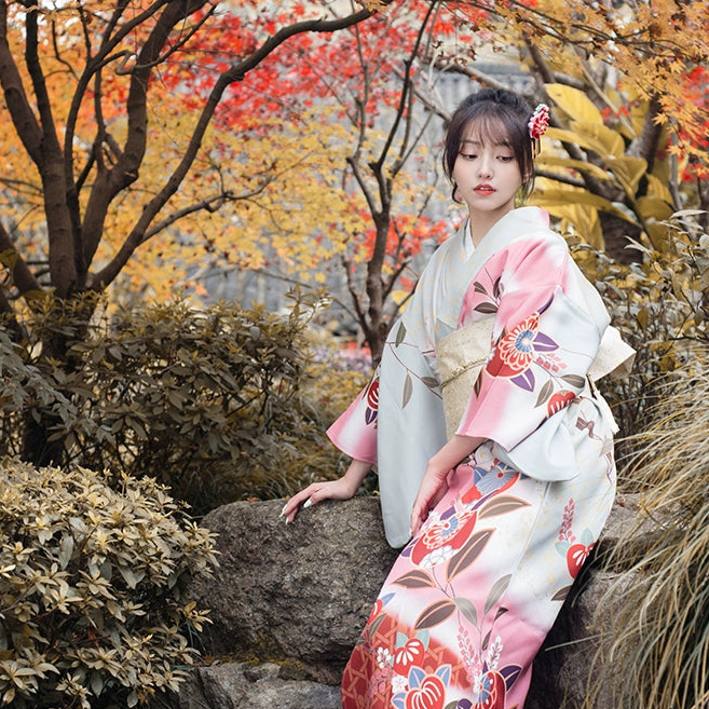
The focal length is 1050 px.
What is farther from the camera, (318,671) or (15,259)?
(15,259)

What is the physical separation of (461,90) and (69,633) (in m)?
9.75

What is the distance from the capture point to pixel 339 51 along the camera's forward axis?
7.09 m

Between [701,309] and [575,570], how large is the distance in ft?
5.06

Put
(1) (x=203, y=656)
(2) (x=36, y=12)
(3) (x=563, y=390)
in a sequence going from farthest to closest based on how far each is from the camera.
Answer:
(2) (x=36, y=12)
(1) (x=203, y=656)
(3) (x=563, y=390)

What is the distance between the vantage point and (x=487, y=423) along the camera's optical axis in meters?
2.54

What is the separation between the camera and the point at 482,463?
8.64 ft

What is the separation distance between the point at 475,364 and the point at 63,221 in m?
2.39

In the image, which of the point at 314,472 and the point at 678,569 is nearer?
the point at 678,569

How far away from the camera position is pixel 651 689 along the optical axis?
211cm

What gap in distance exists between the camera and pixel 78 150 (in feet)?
22.5

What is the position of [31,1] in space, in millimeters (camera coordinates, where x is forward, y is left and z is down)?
(4121, 1259, -1378)

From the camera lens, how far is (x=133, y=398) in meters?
4.15

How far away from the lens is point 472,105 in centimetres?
280

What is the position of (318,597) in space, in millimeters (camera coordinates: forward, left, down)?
(3013, 102, 696)

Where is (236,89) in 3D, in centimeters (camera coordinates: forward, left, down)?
(673, 75, -170)

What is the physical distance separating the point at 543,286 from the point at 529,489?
515 millimetres

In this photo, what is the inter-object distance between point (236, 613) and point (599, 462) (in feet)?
3.93

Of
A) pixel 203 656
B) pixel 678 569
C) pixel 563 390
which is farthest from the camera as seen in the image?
pixel 203 656

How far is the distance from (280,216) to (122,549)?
152 inches

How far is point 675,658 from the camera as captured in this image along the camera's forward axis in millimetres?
2027

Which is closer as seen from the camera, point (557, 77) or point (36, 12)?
point (36, 12)

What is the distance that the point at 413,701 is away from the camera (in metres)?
2.36
